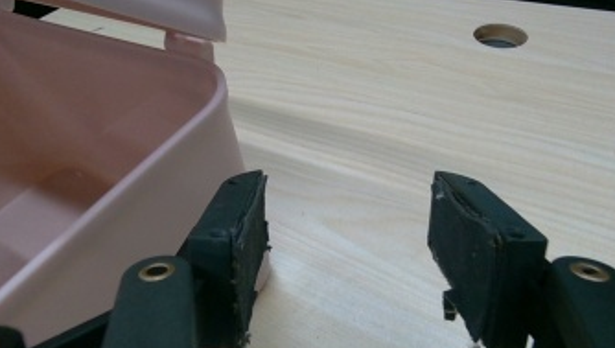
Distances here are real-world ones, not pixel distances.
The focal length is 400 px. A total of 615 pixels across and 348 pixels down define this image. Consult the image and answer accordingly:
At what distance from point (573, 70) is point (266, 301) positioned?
0.320 metres

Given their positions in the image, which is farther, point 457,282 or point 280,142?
point 280,142

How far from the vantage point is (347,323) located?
8.19 inches

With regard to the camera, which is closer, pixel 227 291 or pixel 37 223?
pixel 227 291

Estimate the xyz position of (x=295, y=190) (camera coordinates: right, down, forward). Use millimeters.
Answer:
(-8, 11, 275)

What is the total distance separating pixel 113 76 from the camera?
19.7cm

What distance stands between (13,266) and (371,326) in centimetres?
22.5

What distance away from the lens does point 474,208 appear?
0.082 metres

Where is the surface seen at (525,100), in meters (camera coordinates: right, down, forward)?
(0.176, -0.059, 0.318)

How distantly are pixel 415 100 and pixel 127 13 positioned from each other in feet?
0.827

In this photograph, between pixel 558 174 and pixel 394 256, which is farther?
pixel 558 174

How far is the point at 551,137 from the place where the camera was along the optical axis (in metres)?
0.286

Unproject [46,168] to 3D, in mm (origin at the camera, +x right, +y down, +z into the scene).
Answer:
(-198, -4, 306)

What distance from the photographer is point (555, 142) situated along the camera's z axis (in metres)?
0.283

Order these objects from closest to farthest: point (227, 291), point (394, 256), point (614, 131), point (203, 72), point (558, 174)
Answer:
point (227, 291), point (203, 72), point (394, 256), point (558, 174), point (614, 131)

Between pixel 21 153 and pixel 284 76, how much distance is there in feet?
0.714

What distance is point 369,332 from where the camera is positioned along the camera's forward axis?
0.669 feet

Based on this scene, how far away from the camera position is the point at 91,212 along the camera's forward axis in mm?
107

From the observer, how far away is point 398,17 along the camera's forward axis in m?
0.435

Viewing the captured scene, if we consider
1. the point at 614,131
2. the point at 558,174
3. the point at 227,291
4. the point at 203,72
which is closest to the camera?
the point at 227,291

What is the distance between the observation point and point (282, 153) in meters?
0.302

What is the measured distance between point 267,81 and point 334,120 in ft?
0.284

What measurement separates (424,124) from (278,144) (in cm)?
11.4
